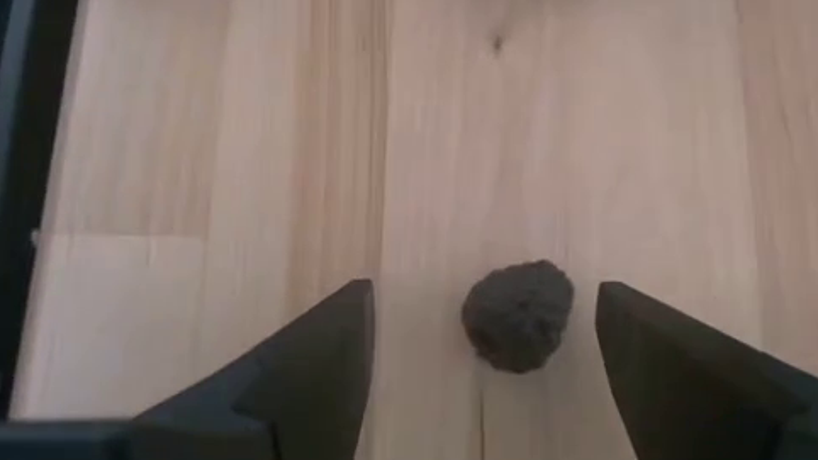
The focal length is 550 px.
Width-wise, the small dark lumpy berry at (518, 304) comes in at 0.8 inches.
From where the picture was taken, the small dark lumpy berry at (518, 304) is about 4.7 inches away.
